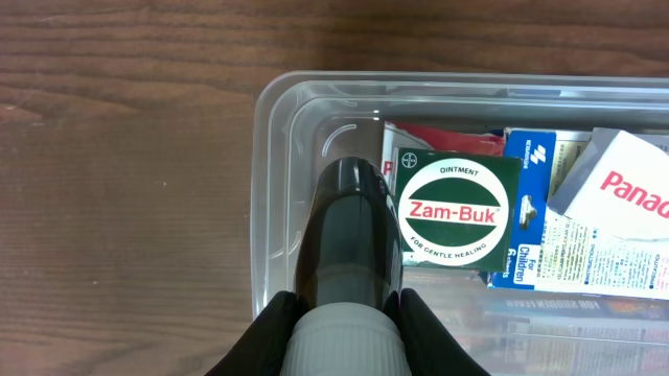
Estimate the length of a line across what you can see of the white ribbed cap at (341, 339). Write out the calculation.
Physical span: about 2.4 cm
Edges: (291, 339), (399, 339)
Apparent span = 399 - 291 = 108 px
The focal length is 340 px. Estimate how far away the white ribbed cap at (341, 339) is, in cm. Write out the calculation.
Depth = focal length * physical span / apparent span = 340 * 2.4 / 108 = 7.6 cm
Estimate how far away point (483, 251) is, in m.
0.175
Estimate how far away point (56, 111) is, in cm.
25.0
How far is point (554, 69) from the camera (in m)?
0.222
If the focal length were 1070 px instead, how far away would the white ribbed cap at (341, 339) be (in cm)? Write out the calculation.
Depth = focal length * physical span / apparent span = 1070 * 2.4 / 108 = 23.8 cm
